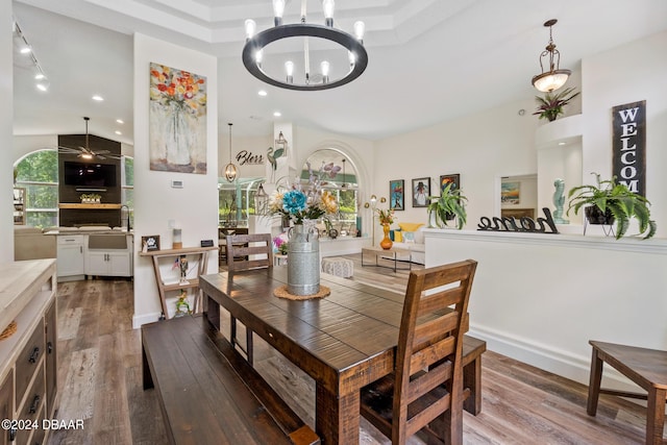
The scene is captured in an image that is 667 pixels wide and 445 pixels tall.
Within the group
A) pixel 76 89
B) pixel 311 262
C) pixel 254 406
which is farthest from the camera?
pixel 76 89

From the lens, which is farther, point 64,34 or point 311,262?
point 64,34

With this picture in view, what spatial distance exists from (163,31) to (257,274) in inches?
118

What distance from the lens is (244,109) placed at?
232 inches

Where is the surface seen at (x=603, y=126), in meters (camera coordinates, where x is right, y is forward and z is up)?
(3.80, 3.88, 1.35)

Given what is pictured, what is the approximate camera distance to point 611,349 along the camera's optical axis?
61.5 inches

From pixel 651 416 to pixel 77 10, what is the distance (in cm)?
525

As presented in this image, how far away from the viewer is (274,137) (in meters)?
6.76

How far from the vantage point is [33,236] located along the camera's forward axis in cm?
490

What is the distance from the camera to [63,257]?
16.6 ft

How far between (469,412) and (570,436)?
508 millimetres

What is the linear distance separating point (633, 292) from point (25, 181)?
1077 cm

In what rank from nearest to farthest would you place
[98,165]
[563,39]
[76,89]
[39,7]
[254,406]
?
[254,406] → [39,7] → [563,39] → [76,89] → [98,165]

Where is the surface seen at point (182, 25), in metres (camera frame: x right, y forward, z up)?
(-1.70, 3.11, 2.22)

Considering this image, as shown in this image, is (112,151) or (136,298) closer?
(136,298)

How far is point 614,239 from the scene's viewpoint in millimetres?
1898

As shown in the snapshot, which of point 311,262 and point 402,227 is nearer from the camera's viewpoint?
point 311,262

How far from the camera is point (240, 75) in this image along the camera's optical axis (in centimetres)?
440

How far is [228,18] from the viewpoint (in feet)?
10.3

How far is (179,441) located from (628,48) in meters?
6.08

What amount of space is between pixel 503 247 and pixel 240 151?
23.6 ft

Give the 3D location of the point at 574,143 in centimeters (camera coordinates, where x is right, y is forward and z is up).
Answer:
(391, 448, 128)

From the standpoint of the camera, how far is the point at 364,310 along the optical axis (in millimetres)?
1448
